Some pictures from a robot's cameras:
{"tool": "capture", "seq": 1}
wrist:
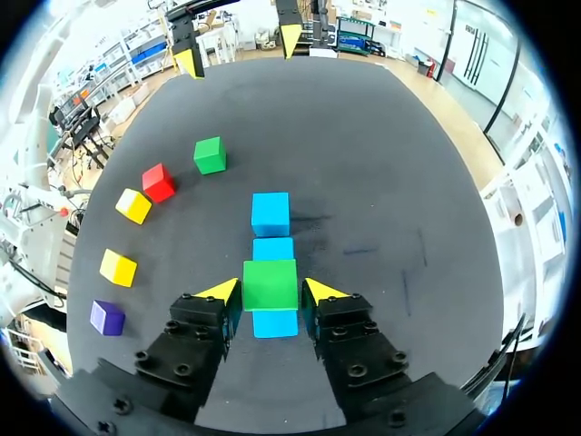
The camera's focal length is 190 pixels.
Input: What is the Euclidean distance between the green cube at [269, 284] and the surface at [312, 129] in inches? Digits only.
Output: 8.5
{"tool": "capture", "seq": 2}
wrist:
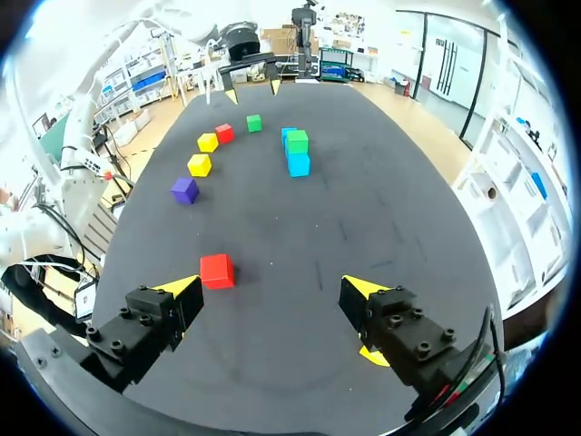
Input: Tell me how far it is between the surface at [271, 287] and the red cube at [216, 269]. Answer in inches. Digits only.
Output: 2.5
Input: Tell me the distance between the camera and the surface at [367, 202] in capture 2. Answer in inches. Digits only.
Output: 10.7
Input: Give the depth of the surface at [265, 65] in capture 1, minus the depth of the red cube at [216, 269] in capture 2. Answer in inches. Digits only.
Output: 7.7
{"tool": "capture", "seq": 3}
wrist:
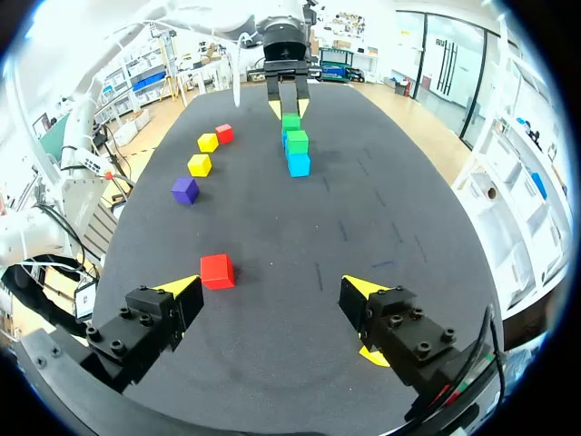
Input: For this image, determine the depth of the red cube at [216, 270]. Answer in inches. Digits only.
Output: 7.3
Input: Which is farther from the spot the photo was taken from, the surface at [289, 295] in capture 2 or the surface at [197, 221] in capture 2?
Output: surface at [197, 221] in capture 2
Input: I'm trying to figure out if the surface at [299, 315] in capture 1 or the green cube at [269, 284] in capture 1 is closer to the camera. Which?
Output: green cube at [269, 284] in capture 1
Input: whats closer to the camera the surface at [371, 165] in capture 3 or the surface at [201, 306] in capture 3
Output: surface at [201, 306] in capture 3
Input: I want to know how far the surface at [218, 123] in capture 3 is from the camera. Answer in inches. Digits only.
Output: 18.1
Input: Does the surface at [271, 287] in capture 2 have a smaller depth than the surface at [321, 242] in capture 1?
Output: No
